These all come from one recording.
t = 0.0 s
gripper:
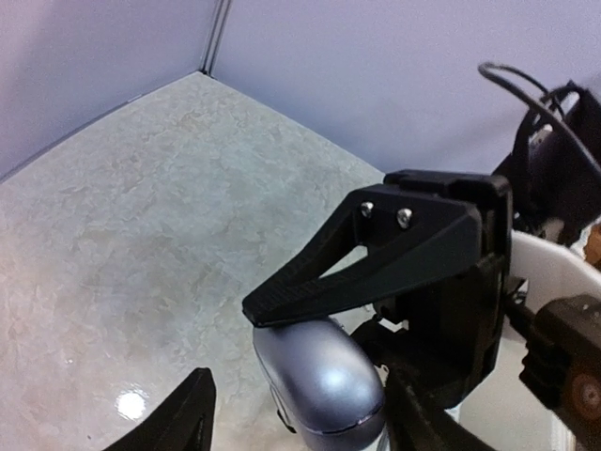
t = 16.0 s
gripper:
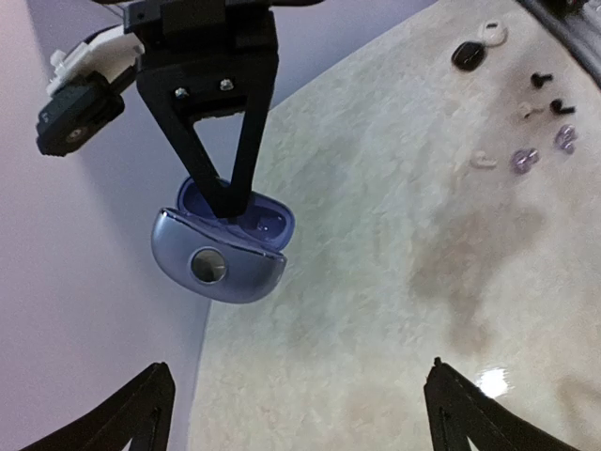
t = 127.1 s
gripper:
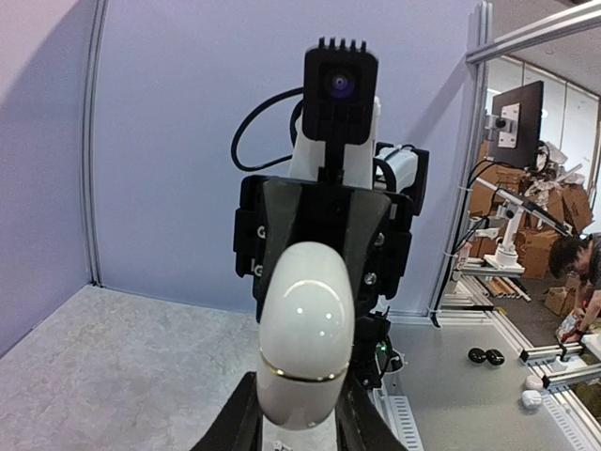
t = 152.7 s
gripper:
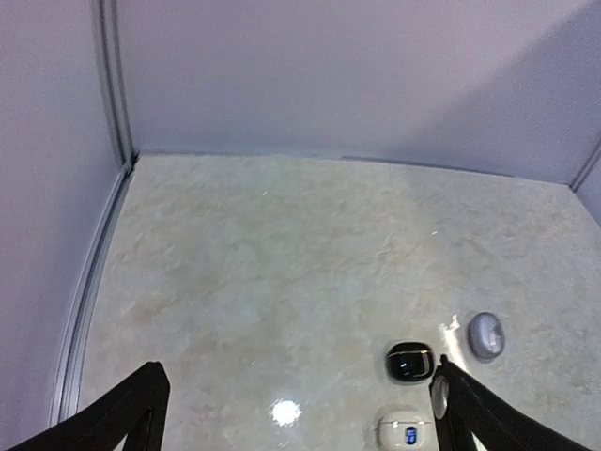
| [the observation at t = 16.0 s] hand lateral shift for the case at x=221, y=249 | Left 3 cm |
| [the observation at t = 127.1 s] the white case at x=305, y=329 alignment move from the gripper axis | Right 0 cm and up 4 cm |
